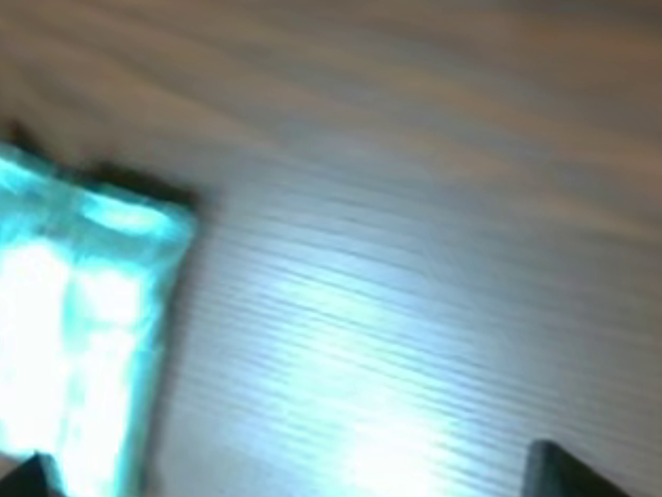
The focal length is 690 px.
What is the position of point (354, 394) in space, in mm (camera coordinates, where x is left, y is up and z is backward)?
(-7, -48, -228)

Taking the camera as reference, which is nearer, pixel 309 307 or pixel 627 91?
pixel 627 91

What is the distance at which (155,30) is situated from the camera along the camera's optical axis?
0.21 meters

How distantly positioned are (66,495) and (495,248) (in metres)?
0.21

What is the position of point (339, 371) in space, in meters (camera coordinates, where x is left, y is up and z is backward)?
(-0.002, -0.040, -0.227)

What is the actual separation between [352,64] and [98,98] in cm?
8.7

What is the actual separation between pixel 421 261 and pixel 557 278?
0.04 m

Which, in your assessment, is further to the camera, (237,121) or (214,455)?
(214,455)

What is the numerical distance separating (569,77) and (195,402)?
16.4 centimetres

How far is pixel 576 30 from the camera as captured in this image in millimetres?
178

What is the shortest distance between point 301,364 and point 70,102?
11.7cm

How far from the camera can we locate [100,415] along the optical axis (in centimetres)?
23.9

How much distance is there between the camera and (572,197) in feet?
0.62

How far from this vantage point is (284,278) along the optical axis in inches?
8.75

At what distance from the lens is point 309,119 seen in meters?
0.20

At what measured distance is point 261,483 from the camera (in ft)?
0.82

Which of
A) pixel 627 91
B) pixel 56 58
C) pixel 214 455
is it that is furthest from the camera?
pixel 214 455

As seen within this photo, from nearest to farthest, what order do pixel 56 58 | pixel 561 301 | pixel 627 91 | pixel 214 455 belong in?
pixel 627 91 → pixel 561 301 → pixel 56 58 → pixel 214 455

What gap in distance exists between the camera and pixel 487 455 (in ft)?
0.72

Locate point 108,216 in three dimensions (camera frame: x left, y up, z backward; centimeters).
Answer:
(7.3, 1.0, -21.9)

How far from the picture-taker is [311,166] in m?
0.21

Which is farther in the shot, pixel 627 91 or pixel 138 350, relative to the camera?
pixel 138 350

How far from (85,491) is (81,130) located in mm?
137
